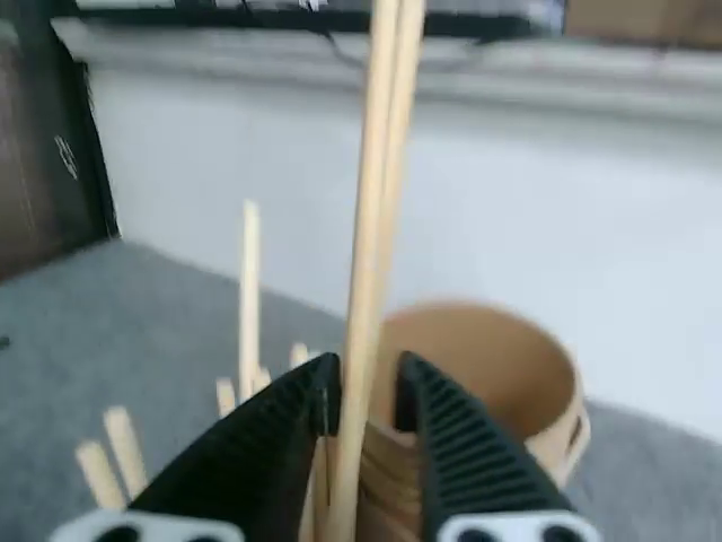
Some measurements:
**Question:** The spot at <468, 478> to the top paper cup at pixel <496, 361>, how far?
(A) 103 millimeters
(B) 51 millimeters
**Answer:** A

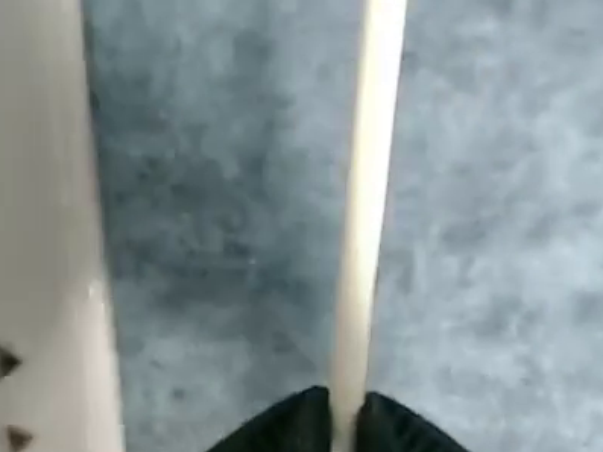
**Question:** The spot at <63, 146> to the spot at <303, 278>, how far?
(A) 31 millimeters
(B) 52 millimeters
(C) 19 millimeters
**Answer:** B

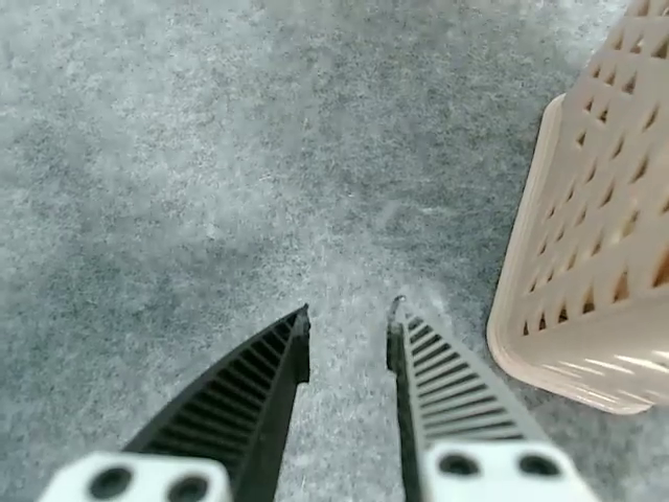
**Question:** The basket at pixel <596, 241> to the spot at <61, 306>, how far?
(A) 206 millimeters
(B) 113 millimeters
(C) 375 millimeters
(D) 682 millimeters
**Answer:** A

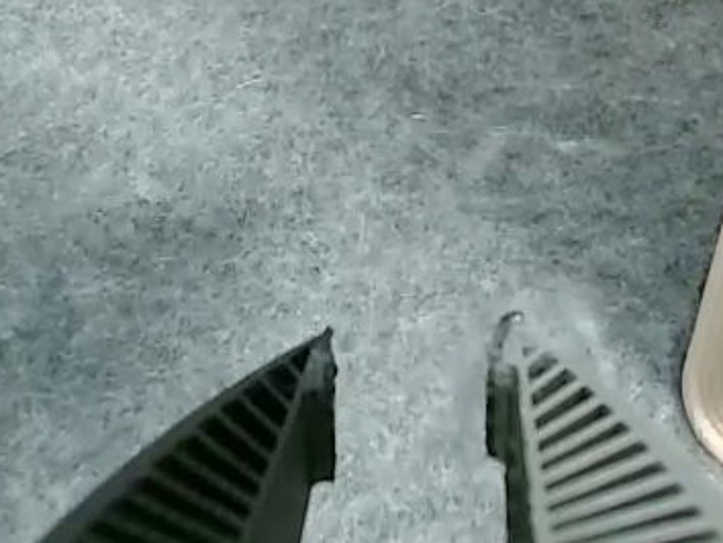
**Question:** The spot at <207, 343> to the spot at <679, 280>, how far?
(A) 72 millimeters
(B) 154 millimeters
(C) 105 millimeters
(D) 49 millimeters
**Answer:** C

